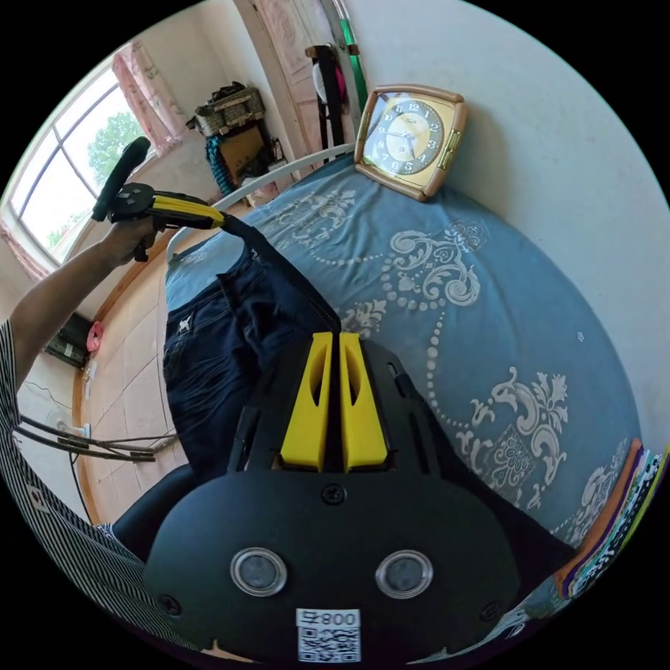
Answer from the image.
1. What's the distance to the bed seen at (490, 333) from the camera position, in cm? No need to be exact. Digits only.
45
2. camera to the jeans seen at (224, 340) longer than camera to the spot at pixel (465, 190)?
nope
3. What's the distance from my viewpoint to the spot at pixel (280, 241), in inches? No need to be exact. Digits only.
30
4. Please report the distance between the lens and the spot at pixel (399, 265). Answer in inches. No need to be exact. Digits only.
23
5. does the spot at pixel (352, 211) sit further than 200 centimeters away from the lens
nope
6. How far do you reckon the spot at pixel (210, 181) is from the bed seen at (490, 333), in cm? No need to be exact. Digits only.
396
